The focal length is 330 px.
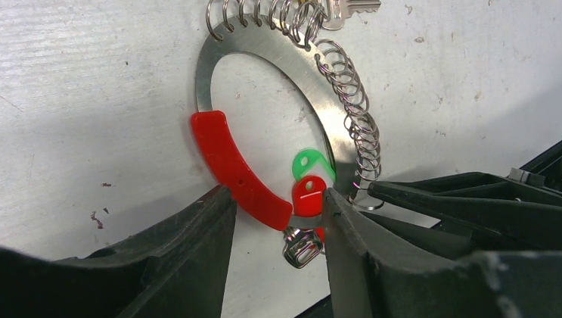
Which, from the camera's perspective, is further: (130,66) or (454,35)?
(454,35)

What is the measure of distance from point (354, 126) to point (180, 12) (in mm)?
123

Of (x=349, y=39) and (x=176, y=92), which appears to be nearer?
(x=176, y=92)

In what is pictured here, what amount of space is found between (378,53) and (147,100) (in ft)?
0.49

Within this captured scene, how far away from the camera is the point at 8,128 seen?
124 mm

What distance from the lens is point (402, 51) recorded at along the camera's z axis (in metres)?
0.23

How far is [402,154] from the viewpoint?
0.804 feet

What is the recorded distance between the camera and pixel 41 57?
126 mm

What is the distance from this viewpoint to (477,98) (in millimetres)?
289

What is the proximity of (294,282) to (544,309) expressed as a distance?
192 millimetres

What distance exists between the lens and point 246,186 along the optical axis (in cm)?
17.5

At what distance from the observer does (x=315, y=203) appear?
0.20 m

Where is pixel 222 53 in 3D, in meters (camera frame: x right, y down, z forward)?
(-0.029, -0.052, 0.161)

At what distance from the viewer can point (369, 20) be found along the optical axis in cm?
20.9

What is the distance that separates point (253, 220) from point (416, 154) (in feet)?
0.48

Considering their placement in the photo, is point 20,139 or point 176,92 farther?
point 176,92

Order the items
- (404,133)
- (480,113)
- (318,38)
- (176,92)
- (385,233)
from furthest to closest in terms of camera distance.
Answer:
(480,113), (404,133), (318,38), (176,92), (385,233)

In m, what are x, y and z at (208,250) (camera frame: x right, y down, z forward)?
(-0.023, 0.029, 0.104)

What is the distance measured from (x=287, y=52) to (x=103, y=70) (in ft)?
0.30

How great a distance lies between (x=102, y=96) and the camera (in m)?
0.14

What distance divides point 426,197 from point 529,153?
0.27 m

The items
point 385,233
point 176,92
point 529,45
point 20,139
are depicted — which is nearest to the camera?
point 385,233

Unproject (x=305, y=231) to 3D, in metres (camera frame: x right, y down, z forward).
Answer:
(0.015, 0.045, 0.203)
